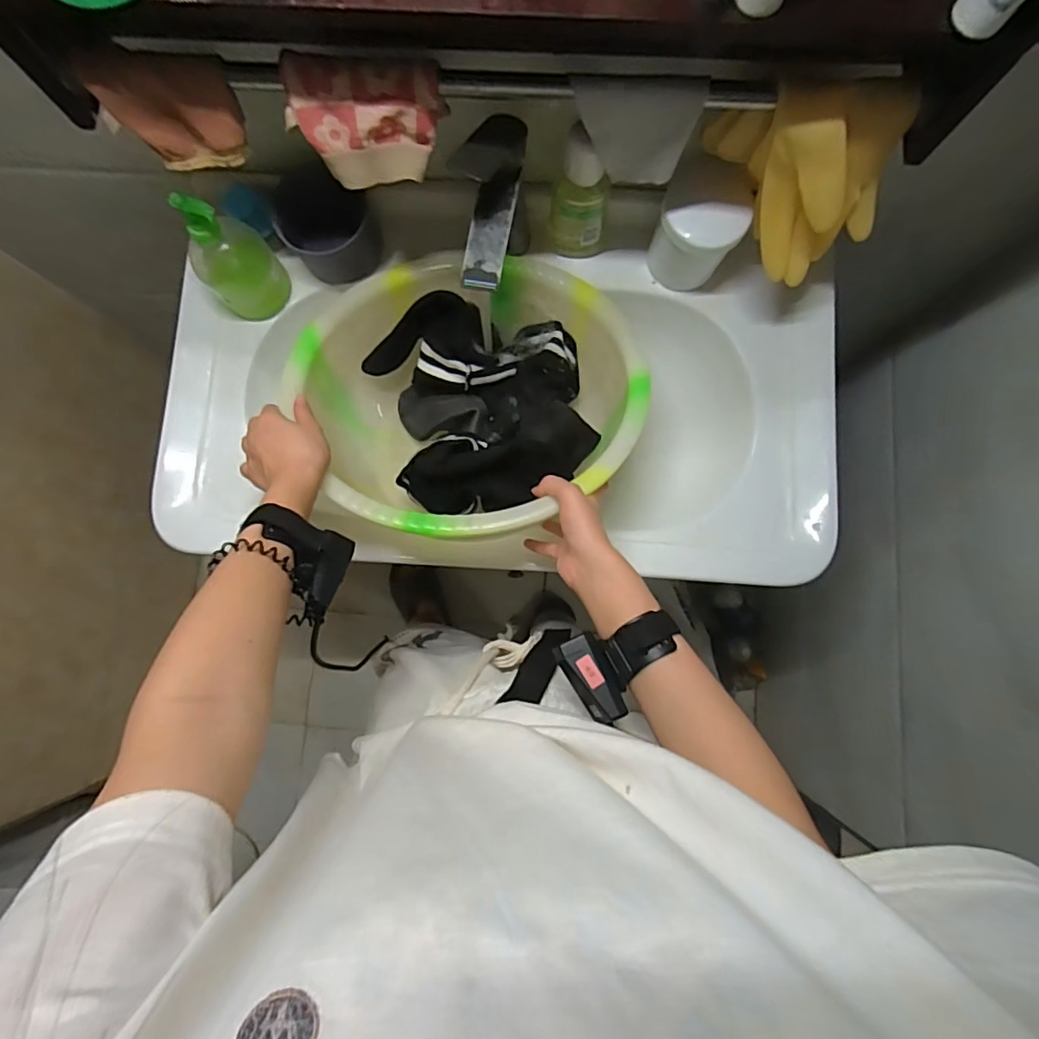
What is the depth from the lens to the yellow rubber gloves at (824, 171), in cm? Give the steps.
Opposite edges: (752, 184), (920, 100)
Actual span across the view ~ 17.3 cm
Span in the image = sqrt((920 - 752)**2 + (184 - 100)**2) = 188 px
Focal length ~ 540 px
Distance from the camera = focal length * actual span / span in the image = 540 * 17.3 / 188 = 49.7 cm
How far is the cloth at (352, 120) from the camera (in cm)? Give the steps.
Opposite edges: (285, 111), (446, 111)
Actual span across the view ~ 13.9 cm
Span in the image = 446 - 285 = 161 px
Distance from the camera = focal length * actual span / span in the image = 540 * 13.9 / 161 = 46.6 cm
